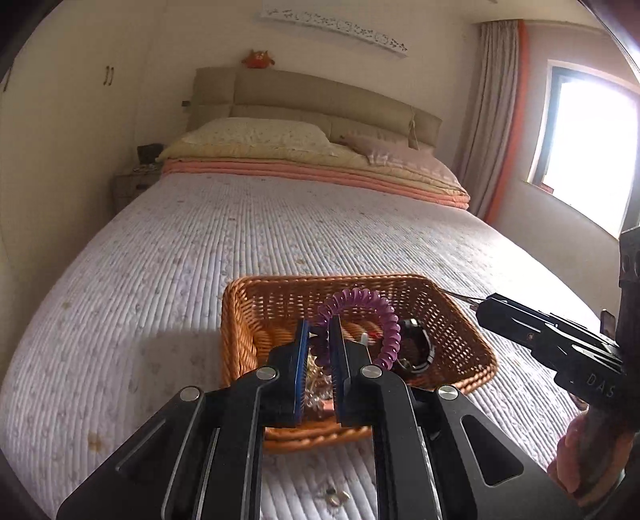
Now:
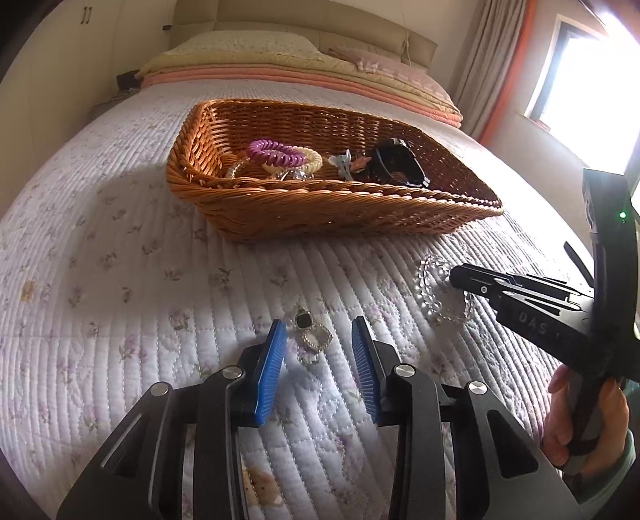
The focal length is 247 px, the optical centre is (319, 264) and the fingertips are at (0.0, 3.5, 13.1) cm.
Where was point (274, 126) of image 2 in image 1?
[299, 300]
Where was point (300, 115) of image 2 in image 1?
[322, 289]
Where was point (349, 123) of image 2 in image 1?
[366, 288]
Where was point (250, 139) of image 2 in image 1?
[277, 313]
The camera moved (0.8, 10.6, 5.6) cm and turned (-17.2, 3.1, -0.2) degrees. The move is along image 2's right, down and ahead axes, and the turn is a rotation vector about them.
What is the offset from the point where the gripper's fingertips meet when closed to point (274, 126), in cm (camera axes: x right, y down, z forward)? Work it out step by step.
In image 1: (299, 300)
Lens distortion: too large to triangulate
Estimated depth ≈ 23.2 cm
Right of the camera ≈ -4.9 cm
Down from the camera ≈ -14.8 cm
From the fingertips = (right, down, depth) - fingertips = (-4.9, -14.8, 23.2) - (0.0, 3.5, 13.1) = (-4.9, -18.3, 10.1) cm
Between the fingers? no
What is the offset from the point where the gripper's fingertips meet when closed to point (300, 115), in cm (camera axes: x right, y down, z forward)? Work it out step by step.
In image 1: (322, 289)
Lens distortion: too large to triangulate
Estimated depth ≈ 23.4 cm
Right of the camera ≈ -2.2 cm
Down from the camera ≈ -16.4 cm
From the fingertips = (right, down, depth) - fingertips = (-2.2, -16.4, 23.4) - (0.0, 3.5, 13.1) = (-2.2, -19.9, 10.3) cm
Between the fingers? no
